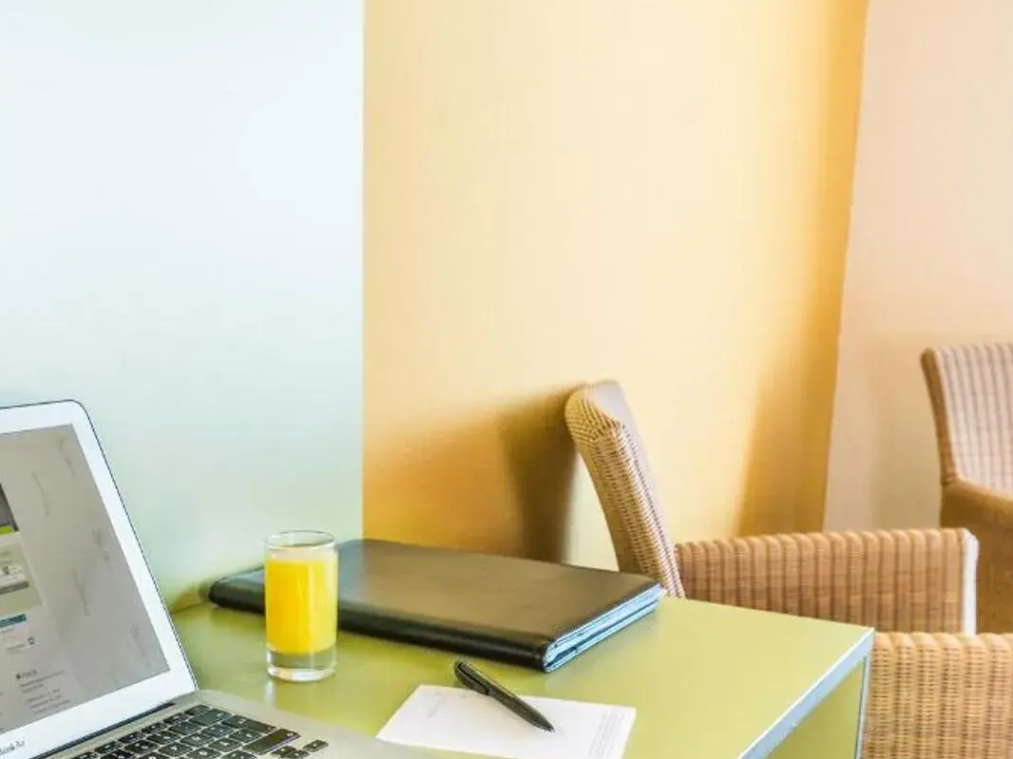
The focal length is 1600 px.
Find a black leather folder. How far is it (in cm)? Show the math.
Pixel: (472, 599)
Edges: (207, 590), (655, 609)
Size in pixels = sqrt((655 - 207)^2 + (609 - 590)^2) = 448 px
True size: about 27.6 cm
Depth = focal length * true size / size in pixels = 1600 * 27.6 / 448 = 98.6 cm
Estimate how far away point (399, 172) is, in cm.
126.6
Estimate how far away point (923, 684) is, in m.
1.146
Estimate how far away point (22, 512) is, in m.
0.797
